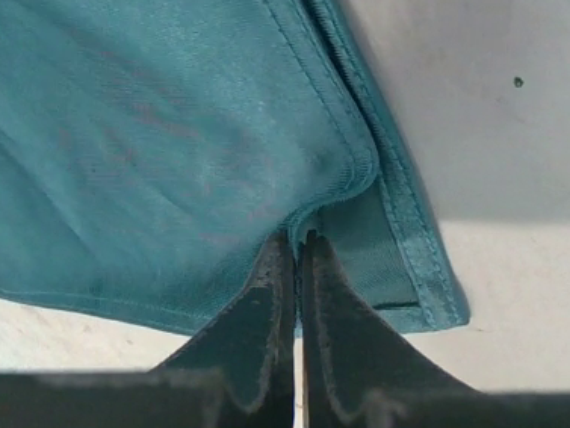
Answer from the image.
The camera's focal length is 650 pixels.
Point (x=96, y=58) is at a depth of 15.6cm.
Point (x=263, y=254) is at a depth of 12.9cm.
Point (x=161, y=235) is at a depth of 19.7cm.
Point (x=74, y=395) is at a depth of 3.3cm.
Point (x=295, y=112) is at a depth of 13.4cm.
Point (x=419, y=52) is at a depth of 11.2cm.
